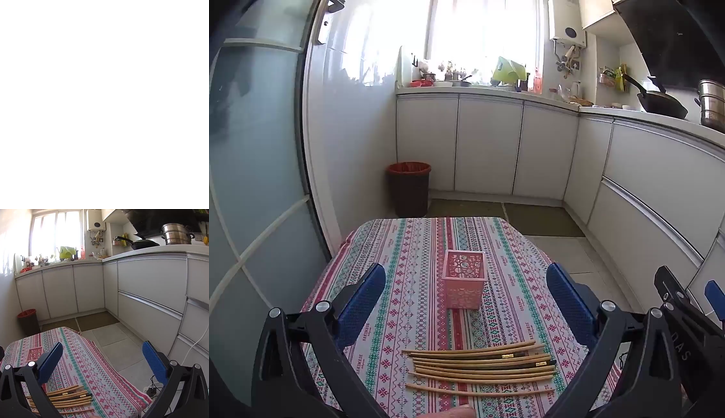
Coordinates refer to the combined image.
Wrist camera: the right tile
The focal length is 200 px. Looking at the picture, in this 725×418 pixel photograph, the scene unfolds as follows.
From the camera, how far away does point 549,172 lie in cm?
127.5

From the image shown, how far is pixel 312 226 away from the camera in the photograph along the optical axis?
0.399m

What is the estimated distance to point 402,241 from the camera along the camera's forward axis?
1.805ft

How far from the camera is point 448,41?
1350mm

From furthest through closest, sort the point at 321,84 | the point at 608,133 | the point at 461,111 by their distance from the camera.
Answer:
the point at 461,111, the point at 608,133, the point at 321,84

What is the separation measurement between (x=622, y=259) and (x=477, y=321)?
2.502 feet

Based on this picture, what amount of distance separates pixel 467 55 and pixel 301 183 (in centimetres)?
176.7

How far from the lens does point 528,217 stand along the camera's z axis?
126.2 cm

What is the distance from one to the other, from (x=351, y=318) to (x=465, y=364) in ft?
0.935

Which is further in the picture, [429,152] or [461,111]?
[429,152]

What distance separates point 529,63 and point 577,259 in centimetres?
169.9

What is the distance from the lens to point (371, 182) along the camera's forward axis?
92.1 cm

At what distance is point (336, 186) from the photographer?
63.0cm

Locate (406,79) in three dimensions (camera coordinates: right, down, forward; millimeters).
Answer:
(-413, -902, 1103)

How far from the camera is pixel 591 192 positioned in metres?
0.994

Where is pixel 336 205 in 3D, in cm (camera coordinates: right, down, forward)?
(-49.4, -1.9, 63.9)

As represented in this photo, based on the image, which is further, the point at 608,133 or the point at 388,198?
the point at 388,198
